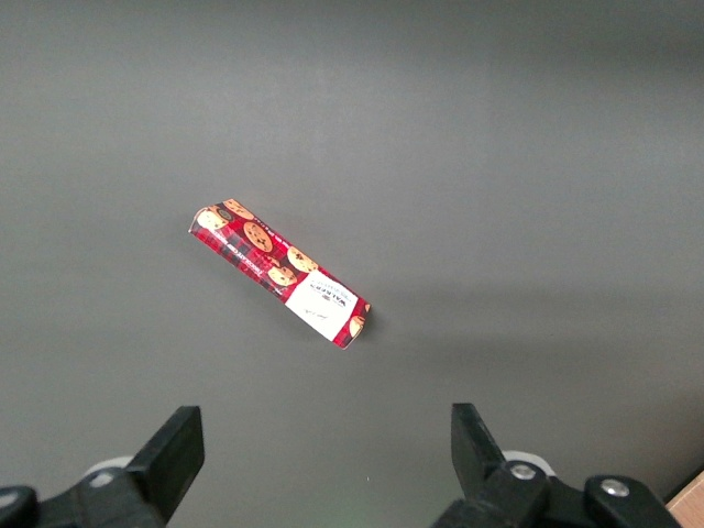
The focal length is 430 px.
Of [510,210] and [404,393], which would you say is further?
[404,393]

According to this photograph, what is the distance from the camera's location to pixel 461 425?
0.413 feet

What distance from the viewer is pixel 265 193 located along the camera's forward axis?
0.552 metres

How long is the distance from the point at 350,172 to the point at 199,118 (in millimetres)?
200

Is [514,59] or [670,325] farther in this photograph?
[670,325]

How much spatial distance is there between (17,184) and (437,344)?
0.595m

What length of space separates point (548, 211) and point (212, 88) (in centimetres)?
45.5

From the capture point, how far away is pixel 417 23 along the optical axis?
50.8 cm

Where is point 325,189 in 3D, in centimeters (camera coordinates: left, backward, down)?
(3.9, -55.1, -10.3)

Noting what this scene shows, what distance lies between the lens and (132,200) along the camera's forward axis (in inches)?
21.77

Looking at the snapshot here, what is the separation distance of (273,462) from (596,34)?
2.354 ft

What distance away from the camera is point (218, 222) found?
50.3 cm

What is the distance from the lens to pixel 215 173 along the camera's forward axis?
0.546 metres

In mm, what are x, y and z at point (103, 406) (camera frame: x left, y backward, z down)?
(364, -614, 198)

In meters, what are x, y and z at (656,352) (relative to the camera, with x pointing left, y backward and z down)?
(-0.425, -0.598, 0.117)

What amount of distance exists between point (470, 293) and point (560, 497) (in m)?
0.497

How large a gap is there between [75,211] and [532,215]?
59.9cm

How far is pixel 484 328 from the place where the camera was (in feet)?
1.943

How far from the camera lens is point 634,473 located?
0.659m

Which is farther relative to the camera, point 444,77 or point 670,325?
point 670,325

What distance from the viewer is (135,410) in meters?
0.617
